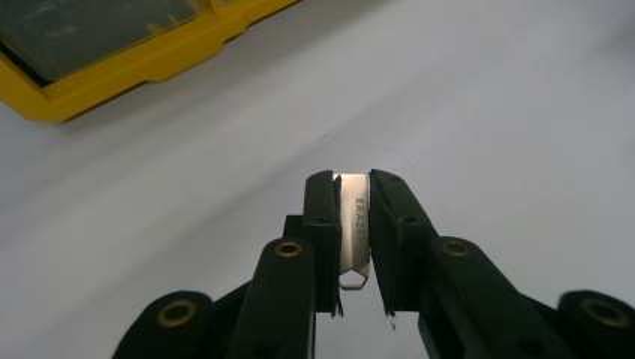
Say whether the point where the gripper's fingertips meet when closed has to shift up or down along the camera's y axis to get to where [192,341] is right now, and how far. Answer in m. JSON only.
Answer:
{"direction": "down", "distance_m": 0.018}

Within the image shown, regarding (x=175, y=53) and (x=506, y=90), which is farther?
(x=506, y=90)

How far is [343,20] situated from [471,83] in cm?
11.5

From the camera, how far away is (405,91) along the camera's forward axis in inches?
9.48

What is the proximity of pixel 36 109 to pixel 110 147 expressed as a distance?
0.138 feet

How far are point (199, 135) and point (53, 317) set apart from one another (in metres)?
0.127

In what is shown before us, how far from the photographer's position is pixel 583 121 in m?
0.236

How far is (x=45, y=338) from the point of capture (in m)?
0.162

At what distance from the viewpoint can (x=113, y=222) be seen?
0.620 ft

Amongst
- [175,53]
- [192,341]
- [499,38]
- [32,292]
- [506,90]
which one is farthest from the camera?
[499,38]

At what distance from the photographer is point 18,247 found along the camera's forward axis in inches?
7.11

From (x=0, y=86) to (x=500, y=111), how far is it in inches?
12.19

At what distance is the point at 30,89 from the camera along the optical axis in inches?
7.15

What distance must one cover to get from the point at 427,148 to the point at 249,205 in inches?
4.87

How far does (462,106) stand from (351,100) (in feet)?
0.267

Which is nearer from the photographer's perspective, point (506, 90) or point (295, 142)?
point (295, 142)

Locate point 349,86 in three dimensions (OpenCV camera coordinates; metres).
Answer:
(0.023, -0.069, 0.241)

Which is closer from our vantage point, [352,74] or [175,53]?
[175,53]

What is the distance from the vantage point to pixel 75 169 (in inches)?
7.96

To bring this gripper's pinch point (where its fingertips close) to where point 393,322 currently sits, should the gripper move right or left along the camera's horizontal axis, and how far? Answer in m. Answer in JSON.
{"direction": "right", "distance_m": 0.030}

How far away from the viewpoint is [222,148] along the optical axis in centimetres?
21.3

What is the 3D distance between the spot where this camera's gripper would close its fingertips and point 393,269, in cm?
4.0

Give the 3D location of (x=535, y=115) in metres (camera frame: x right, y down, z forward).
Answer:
(0.159, -0.047, 0.236)

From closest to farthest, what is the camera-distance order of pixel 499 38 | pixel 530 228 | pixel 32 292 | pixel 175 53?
pixel 32 292 < pixel 530 228 < pixel 175 53 < pixel 499 38

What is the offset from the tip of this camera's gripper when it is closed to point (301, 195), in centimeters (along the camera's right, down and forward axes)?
(-2.0, 0.2, 8.8)

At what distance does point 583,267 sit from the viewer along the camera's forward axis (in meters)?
0.190

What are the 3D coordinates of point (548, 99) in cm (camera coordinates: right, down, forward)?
(17.4, -6.1, 24.4)
